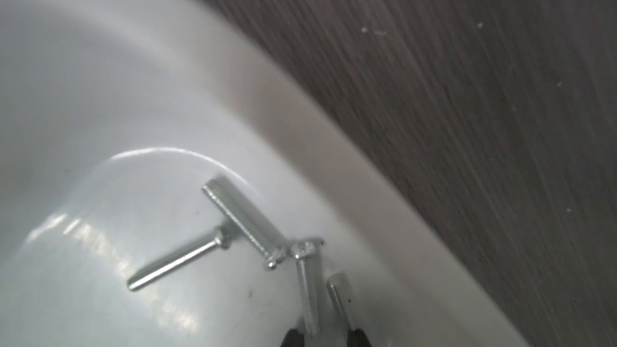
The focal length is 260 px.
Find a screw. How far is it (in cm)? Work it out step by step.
Pixel: (304, 250)
Edge pixels: (302, 241), (320, 329)
Apparent span = sqrt((320 - 302)^2 + (329 - 241)^2) = 90 px
Real span: about 3.3 cm
Distance from the camera = focal length * real span / apparent span = 260 * 3.3 / 90 = 9.5 cm
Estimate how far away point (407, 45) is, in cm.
9.0
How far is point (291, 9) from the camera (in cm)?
8.0
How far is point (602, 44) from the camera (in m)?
0.109
